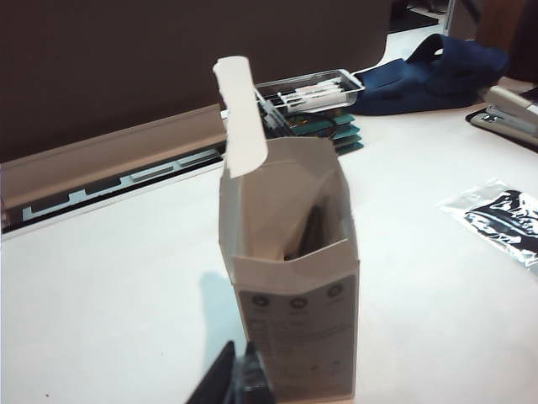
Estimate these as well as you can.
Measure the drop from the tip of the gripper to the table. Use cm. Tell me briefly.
The tips are 25.4 cm up.
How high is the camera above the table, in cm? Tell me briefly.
It's 34.2 cm up.
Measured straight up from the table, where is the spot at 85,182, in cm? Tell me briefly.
It's 0.0 cm up.
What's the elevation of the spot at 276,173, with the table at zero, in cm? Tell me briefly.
Its height is 15.7 cm.
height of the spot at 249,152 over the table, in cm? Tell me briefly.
Its height is 24.7 cm.
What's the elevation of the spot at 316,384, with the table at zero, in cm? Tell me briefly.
Its height is 3.9 cm.
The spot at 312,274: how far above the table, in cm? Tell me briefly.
It's 17.6 cm up.
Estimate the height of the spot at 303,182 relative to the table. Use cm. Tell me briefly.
Its height is 14.7 cm.
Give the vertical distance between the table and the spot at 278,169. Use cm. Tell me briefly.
It's 16.1 cm up.
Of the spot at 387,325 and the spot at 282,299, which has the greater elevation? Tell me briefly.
It's the spot at 282,299.
